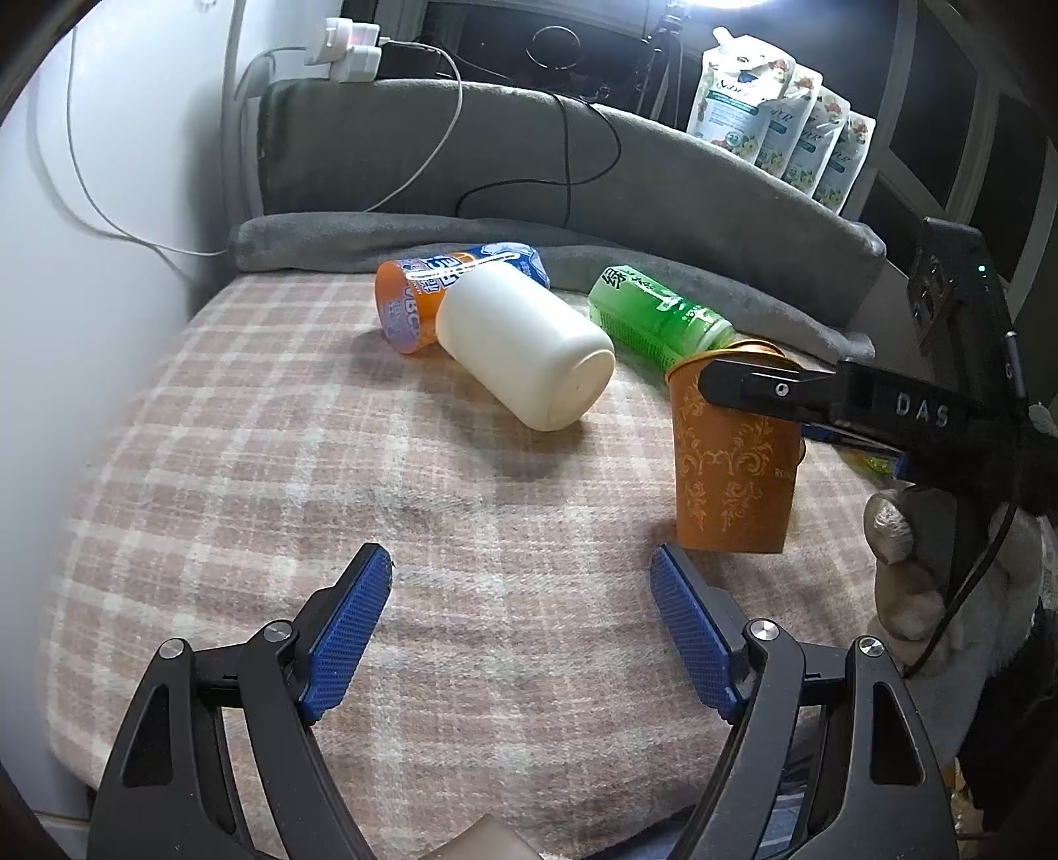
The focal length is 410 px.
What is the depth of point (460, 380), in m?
0.261
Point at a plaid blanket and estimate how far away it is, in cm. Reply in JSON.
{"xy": [520, 685], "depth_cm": 14.2}
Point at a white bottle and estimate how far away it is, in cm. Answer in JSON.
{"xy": [537, 353], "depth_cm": 20.2}
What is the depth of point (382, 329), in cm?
28.4
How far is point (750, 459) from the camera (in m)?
0.145
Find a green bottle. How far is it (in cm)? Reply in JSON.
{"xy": [662, 327], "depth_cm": 28.8}
